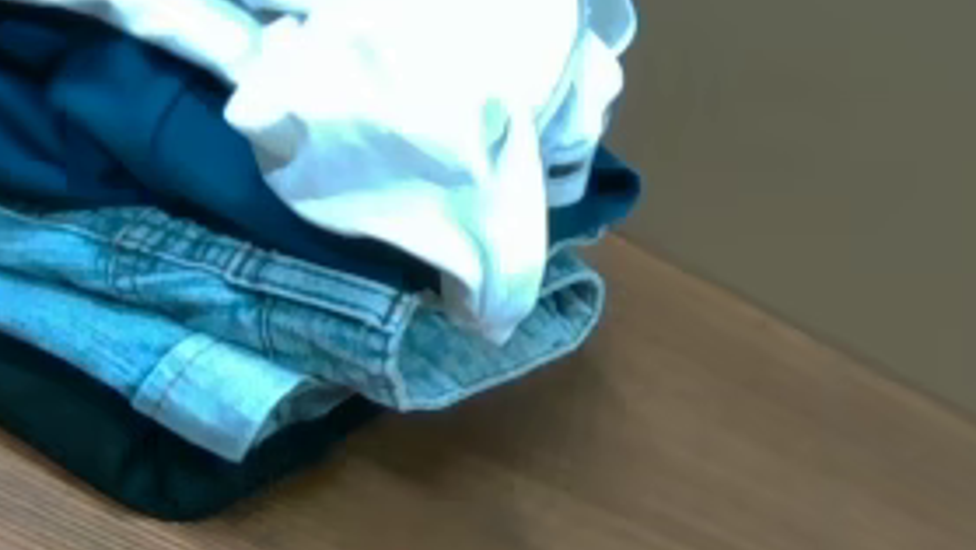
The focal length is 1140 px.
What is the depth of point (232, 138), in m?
0.31
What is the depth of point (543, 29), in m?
0.36
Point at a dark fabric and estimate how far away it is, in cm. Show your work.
Location: (47, 110)
Opposite edges: (3, 193), (119, 31)
Size in pixels = sqrt((119 - 3)^2 + (193 - 31)^2) = 199 px
Real size: about 5.8 cm
Depth = focal length * real size / size in pixels = 1140 * 5.8 / 199 = 33.2 cm
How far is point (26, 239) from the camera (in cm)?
32.5
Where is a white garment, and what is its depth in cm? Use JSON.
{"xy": [411, 57], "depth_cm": 29.9}
